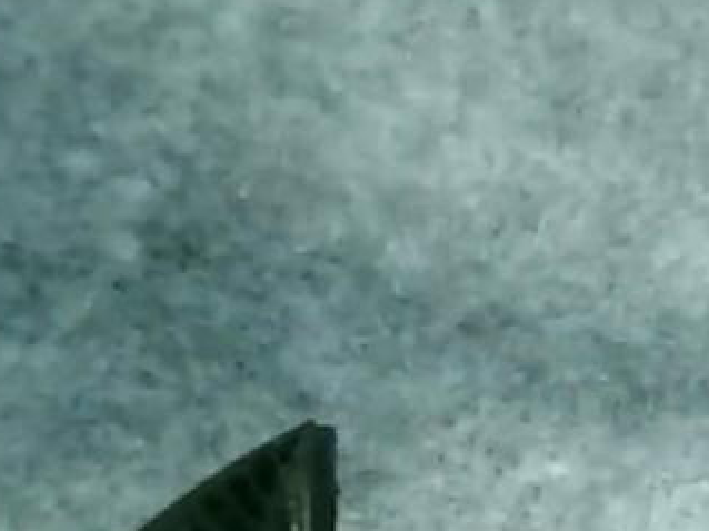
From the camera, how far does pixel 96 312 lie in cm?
12.1

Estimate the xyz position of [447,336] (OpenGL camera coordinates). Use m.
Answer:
(0.011, -0.009, -0.121)

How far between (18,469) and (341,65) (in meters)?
0.062

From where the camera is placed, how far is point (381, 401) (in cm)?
12.3

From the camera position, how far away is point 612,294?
0.120 m

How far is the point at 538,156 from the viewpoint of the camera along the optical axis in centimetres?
11.7

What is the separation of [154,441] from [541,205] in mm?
55

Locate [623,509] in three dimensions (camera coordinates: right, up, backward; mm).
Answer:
(34, -31, -124)

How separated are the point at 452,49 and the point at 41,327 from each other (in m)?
0.058

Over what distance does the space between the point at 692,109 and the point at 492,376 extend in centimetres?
4.0

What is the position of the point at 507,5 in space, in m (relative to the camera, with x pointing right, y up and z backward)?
(0.018, 0.030, -0.114)

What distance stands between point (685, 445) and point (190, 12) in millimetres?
79

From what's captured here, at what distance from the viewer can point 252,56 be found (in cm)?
11.6

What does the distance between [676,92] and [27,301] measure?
0.263ft

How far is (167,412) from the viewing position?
4.85 inches

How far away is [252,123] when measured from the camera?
4.61 inches

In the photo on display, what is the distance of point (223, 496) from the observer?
0.107 metres

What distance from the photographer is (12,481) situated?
12.5 centimetres
